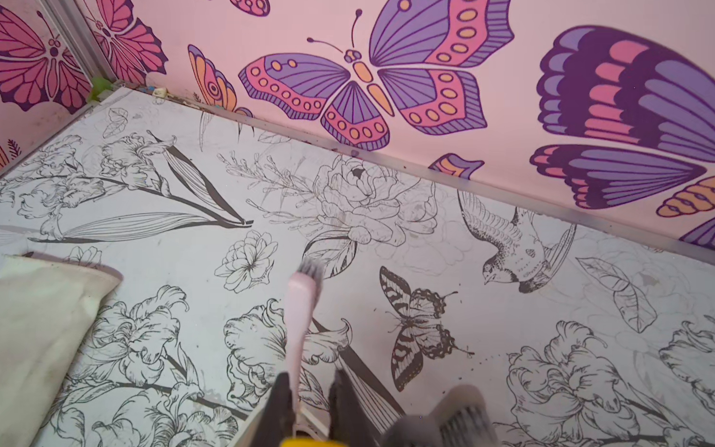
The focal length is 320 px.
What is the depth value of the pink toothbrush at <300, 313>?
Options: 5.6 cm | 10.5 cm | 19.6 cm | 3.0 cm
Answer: 10.5 cm
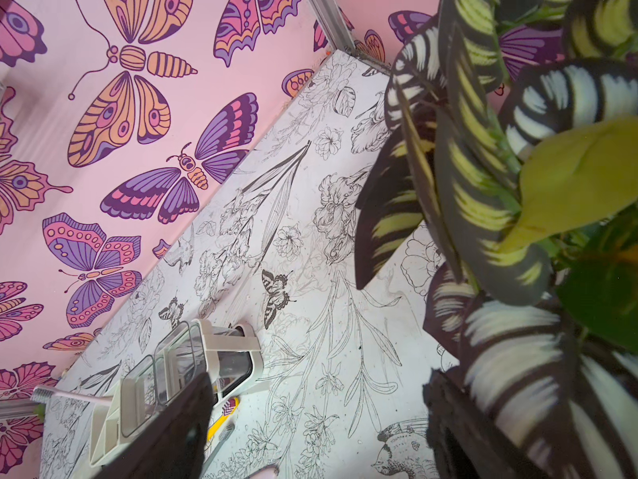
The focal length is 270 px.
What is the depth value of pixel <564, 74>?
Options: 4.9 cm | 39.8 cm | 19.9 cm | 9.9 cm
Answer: 9.9 cm
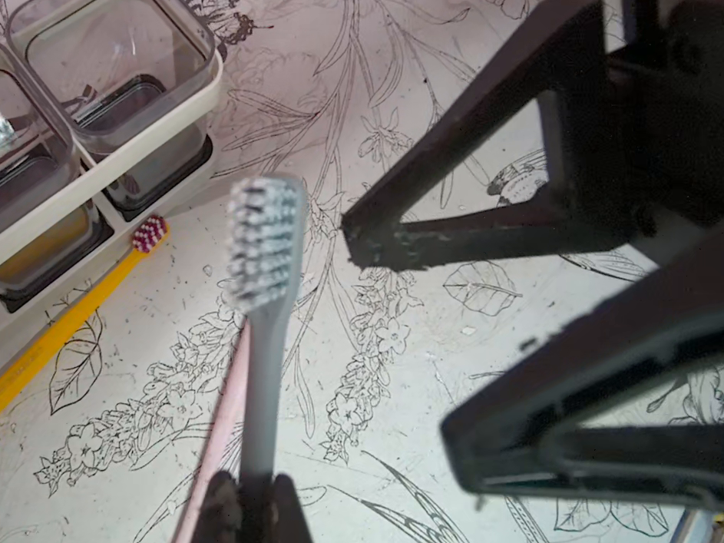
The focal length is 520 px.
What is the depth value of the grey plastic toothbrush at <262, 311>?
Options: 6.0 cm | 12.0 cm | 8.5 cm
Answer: 8.5 cm
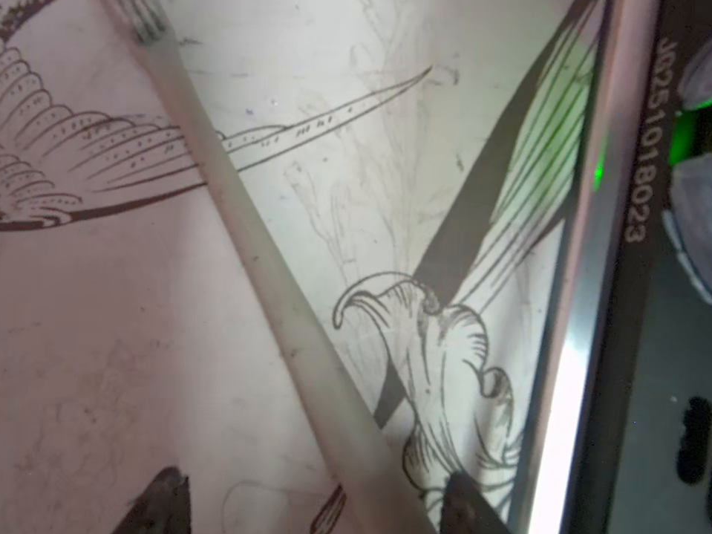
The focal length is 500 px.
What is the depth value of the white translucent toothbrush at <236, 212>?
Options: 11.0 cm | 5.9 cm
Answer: 11.0 cm
